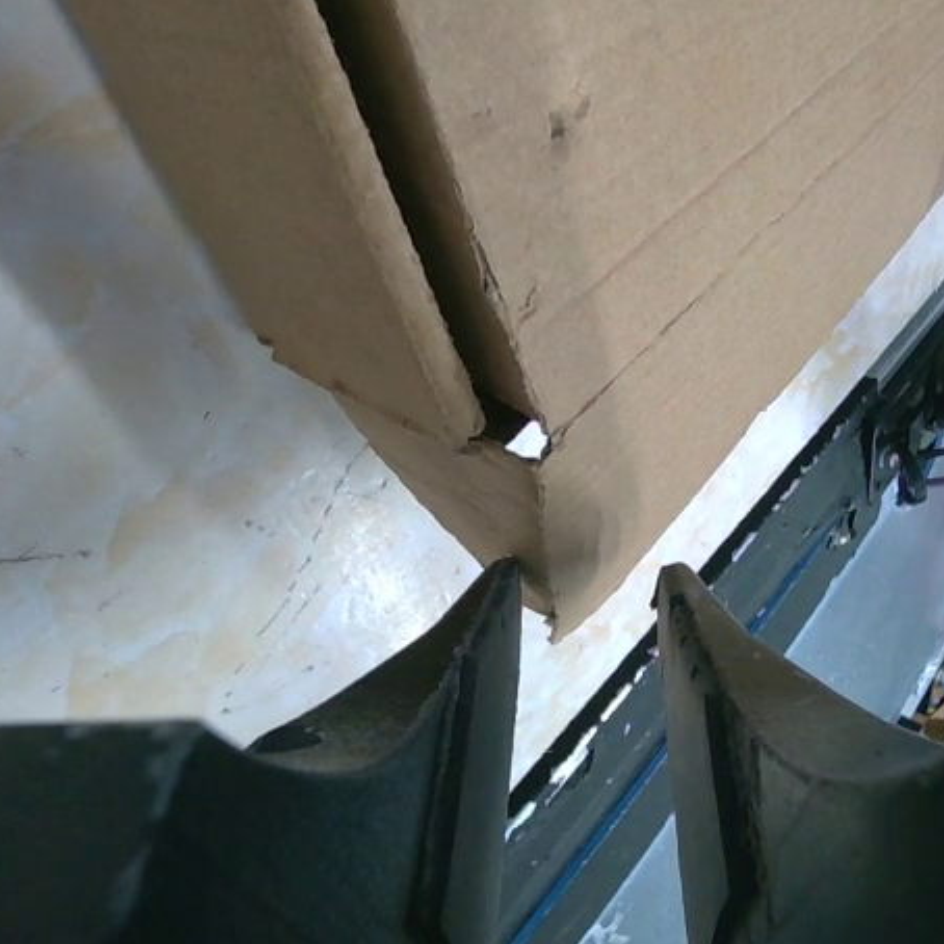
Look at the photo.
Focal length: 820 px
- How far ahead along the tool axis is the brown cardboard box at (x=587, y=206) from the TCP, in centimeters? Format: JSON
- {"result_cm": 1.6}
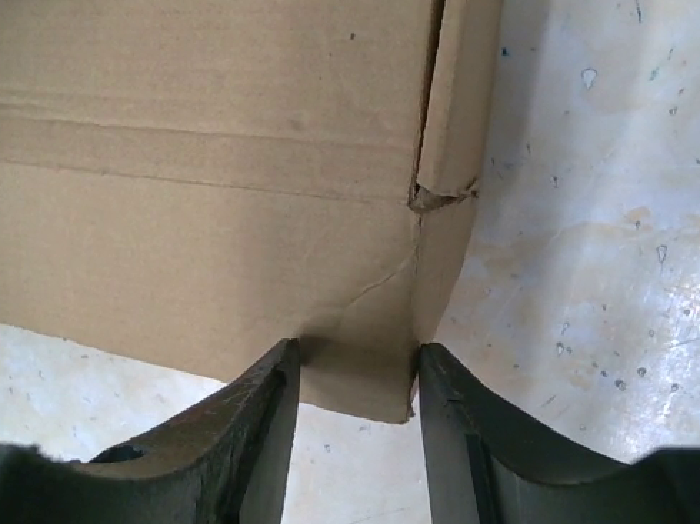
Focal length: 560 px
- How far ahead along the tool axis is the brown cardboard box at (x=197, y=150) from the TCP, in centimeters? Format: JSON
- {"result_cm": 3.9}
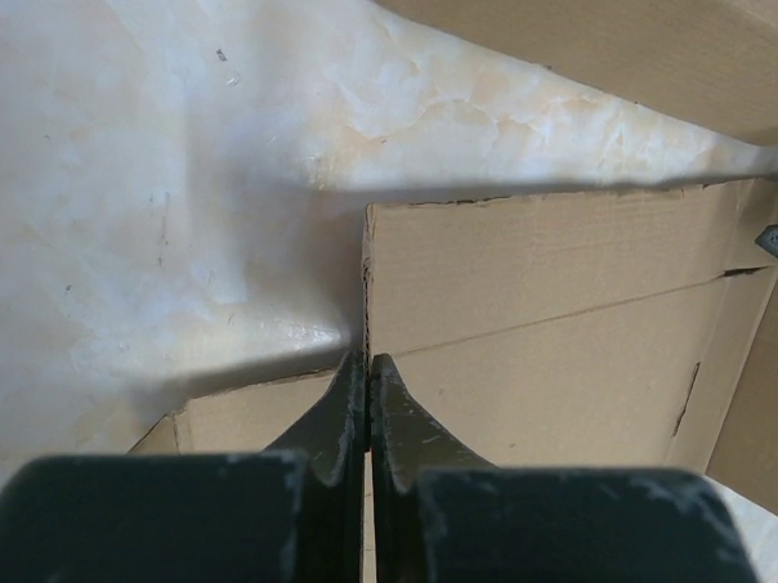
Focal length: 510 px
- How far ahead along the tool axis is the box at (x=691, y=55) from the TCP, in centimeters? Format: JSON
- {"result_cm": 9.5}
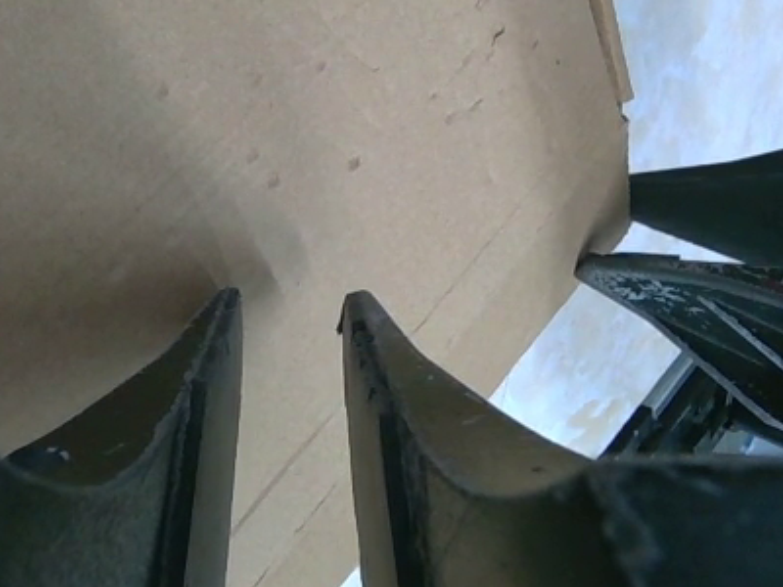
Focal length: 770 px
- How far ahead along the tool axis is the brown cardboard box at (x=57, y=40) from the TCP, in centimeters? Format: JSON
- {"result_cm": 1.3}
